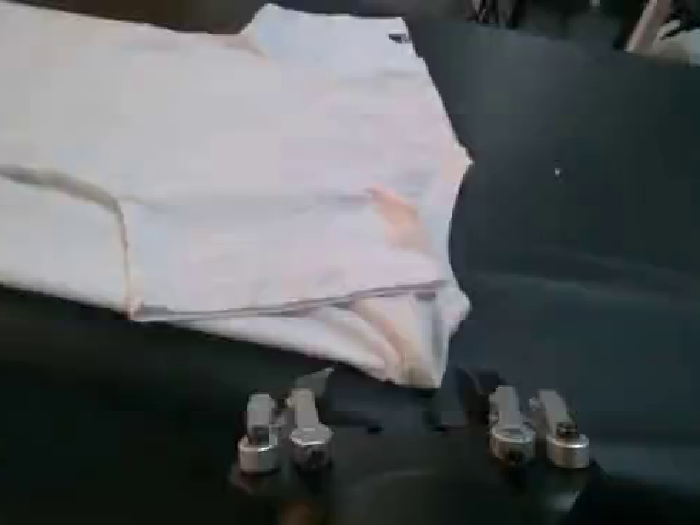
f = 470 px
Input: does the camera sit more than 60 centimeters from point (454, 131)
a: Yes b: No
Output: b: No
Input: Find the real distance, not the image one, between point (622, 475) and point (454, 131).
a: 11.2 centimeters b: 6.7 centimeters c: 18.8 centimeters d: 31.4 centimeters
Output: d: 31.4 centimeters
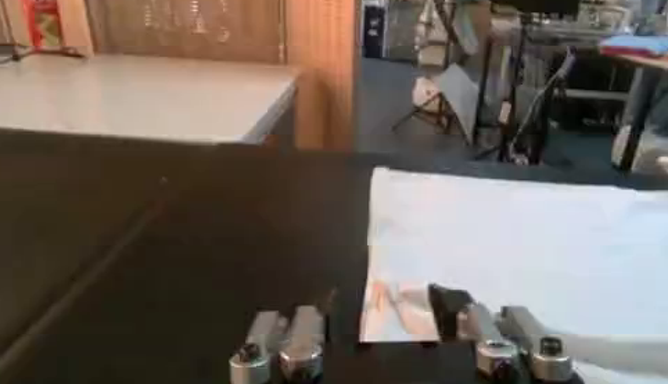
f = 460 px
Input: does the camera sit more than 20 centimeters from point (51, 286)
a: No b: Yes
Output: b: Yes
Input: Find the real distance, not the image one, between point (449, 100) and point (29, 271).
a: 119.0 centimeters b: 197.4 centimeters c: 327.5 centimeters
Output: c: 327.5 centimeters
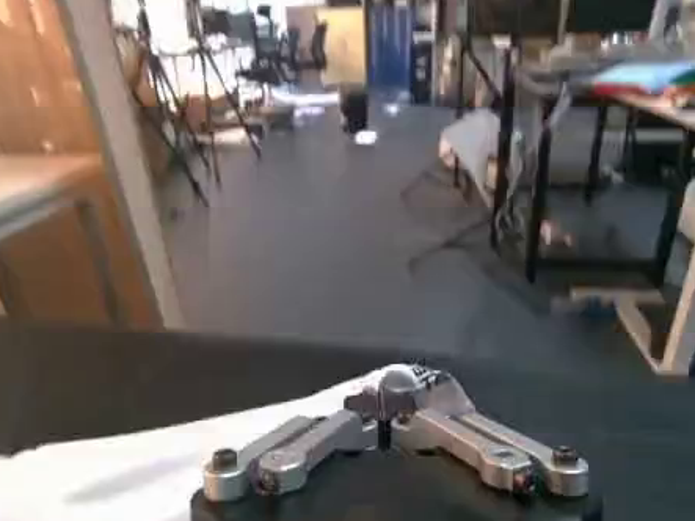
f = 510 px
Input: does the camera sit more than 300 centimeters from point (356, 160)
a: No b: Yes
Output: b: Yes
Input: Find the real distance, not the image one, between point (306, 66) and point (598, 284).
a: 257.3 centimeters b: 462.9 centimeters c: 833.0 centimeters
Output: b: 462.9 centimeters
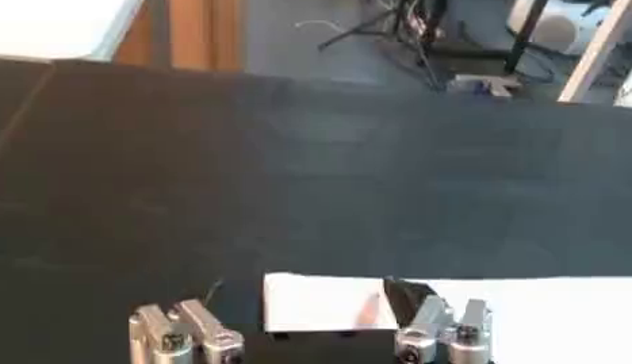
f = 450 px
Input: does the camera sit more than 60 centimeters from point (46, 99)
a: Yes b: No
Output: b: No
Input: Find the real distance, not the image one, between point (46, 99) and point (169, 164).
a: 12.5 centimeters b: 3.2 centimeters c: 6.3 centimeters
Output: a: 12.5 centimeters
